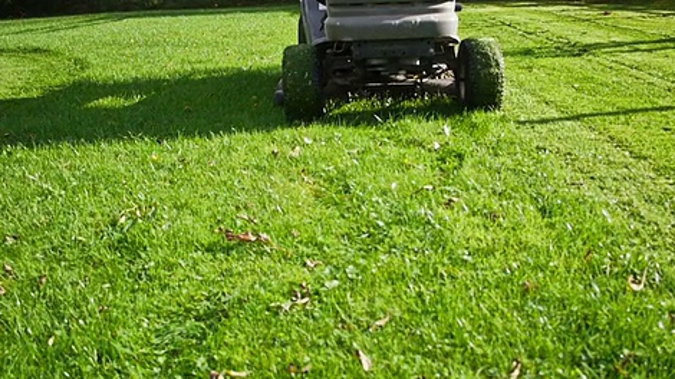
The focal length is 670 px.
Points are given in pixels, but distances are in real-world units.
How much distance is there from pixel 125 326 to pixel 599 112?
3.64 m

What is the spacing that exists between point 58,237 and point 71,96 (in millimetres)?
3731

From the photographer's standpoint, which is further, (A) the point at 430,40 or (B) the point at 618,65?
(B) the point at 618,65

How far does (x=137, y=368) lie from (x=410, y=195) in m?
1.59

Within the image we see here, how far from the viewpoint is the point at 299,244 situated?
277 centimetres

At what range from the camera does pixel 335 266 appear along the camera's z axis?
258 centimetres

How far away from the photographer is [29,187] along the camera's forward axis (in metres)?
3.59

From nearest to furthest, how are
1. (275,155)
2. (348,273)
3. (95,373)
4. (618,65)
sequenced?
(95,373), (348,273), (275,155), (618,65)

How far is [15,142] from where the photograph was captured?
4.56 meters

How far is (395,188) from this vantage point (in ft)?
10.8

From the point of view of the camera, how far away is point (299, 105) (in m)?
4.61

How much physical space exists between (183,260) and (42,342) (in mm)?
619

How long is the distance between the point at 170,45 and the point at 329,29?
6710 mm

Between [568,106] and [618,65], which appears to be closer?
[568,106]

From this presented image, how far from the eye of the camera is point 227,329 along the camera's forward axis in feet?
7.20

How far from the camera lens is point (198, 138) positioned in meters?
4.39

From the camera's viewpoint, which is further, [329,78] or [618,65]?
[618,65]

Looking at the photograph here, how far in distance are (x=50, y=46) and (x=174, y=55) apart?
3291mm

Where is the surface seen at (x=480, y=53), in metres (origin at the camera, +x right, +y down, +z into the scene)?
(0.98, -0.93, 4.57)

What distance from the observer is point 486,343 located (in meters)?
2.03

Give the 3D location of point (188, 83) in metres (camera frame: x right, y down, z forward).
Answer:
(-1.46, -1.04, 6.65)

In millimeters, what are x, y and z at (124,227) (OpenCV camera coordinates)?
(-942, 167, 3009)

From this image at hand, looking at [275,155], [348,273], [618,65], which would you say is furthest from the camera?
[618,65]
